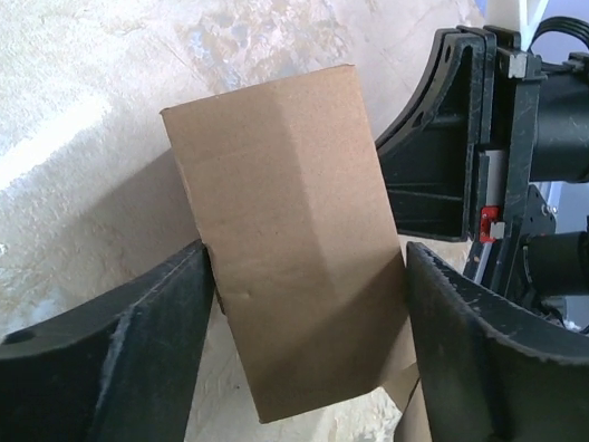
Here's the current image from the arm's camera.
Question: Measure longest side of the paper box at (278, 162). Give it in cm. A rough figure will do. Write numbers in words.
Answer: Ten centimetres.

Question: What gripper opening do I need for the paper box at (278, 162), in cm? A rough figure will do. Write numbers in words.
Answer: Six centimetres.

Question: What depth would a depth sensor at the camera report for the paper box at (278, 162), in cm? A rough figure will do. Write numbers in words.
Answer: Thirteen centimetres.

